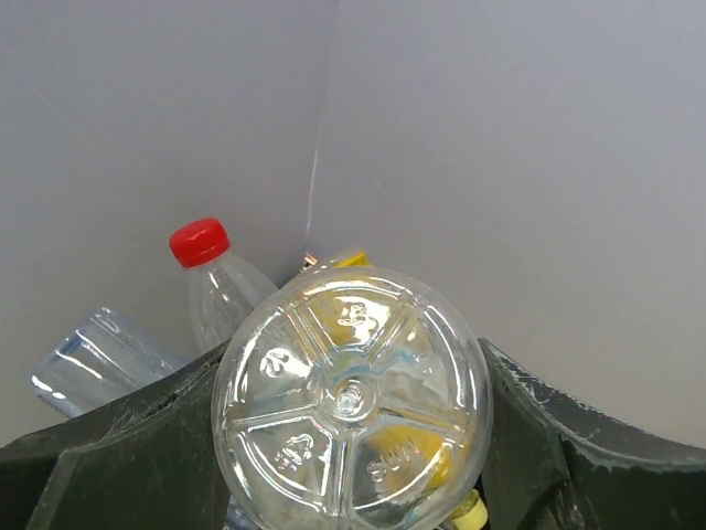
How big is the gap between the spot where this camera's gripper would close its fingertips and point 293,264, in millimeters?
602

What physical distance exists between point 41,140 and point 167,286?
0.221 m

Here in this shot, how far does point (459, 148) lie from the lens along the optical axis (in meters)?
0.486

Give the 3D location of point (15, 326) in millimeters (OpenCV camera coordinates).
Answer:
(-253, 46, 371)

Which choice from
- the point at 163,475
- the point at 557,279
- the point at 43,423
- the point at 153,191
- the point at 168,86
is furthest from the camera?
the point at 557,279

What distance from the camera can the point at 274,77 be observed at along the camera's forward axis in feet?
1.522

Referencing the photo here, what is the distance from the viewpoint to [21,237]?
335mm

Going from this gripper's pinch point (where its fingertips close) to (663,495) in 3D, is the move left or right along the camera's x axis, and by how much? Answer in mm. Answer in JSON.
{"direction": "right", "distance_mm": 28}

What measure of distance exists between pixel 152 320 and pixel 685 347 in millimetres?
551

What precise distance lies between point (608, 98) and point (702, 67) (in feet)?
0.216

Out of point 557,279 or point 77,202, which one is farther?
point 557,279

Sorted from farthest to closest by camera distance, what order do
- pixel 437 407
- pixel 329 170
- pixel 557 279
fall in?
pixel 329 170, pixel 557 279, pixel 437 407

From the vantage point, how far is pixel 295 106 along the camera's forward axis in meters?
0.519

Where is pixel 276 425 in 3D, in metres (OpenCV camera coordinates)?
(-0.018, 0.039, 0.115)

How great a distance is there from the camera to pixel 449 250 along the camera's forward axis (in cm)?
57.6

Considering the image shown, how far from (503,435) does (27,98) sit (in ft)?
1.046

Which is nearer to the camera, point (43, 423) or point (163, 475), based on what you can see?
point (163, 475)

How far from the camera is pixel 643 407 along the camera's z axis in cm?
53.5

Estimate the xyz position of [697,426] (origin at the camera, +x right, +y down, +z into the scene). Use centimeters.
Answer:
(38.8, 18.2, 50.3)

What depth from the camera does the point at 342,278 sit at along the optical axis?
129 millimetres

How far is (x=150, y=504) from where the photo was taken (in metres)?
0.081

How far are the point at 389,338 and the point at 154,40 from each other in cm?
30.9

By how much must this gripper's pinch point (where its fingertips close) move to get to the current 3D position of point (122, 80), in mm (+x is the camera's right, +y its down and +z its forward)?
(-158, -150, 183)

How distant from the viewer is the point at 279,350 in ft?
0.396

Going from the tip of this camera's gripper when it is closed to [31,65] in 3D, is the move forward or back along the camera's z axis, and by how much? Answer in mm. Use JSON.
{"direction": "forward", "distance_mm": 131}

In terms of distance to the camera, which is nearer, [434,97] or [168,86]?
[168,86]

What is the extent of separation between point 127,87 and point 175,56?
0.044 meters
